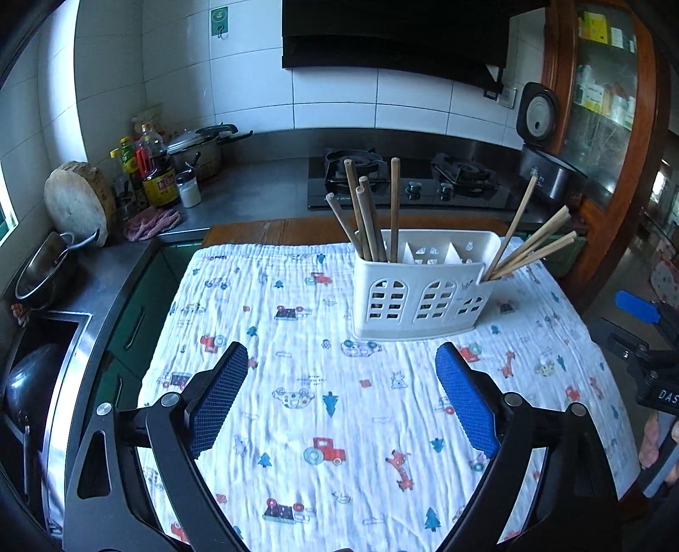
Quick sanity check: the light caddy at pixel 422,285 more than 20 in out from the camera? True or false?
False
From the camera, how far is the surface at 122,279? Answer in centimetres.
It's roughly 46.1 cm from the lens.
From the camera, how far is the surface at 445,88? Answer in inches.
I'd say 32.7 in.
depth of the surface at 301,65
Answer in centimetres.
I'd estimate 70.3 cm.
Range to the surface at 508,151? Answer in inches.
Looks like 39.6 in.
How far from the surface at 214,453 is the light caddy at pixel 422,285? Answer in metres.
Close to 0.316 m.
